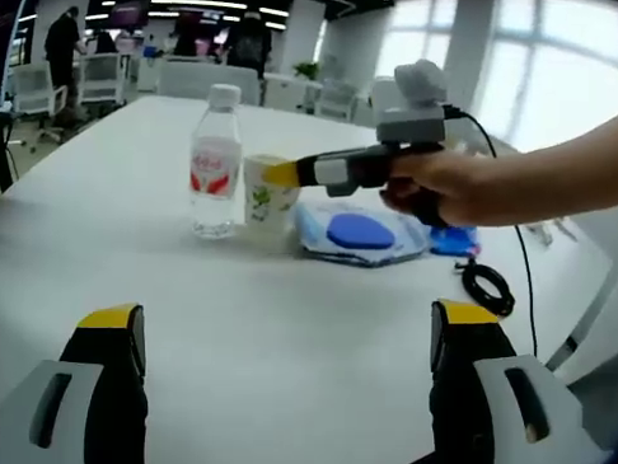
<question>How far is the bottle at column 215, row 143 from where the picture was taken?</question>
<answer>26.2 centimetres</answer>
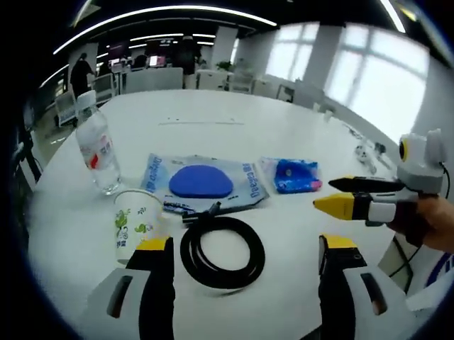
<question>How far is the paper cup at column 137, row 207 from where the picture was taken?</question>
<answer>13.4 centimetres</answer>
